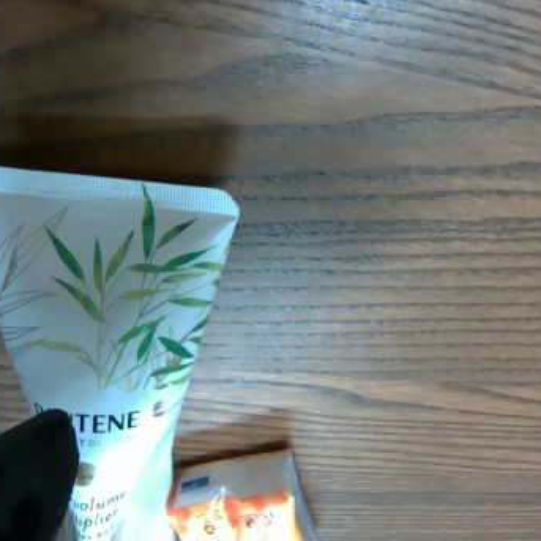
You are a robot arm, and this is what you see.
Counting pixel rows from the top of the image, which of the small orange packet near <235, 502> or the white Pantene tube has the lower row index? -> The white Pantene tube
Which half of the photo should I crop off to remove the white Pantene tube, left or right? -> Left
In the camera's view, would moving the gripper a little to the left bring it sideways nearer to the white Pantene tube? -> Yes
